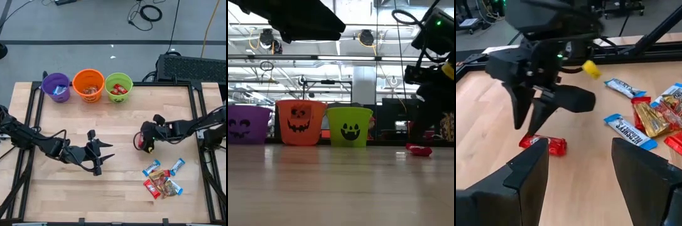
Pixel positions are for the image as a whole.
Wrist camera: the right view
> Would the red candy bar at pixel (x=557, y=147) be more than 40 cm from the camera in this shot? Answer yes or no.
no
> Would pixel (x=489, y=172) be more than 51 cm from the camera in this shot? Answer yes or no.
no
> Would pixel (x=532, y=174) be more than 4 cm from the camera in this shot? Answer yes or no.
yes
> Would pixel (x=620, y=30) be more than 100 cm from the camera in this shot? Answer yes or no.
yes
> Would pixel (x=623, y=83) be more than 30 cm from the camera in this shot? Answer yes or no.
yes
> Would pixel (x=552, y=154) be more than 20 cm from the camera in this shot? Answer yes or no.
yes
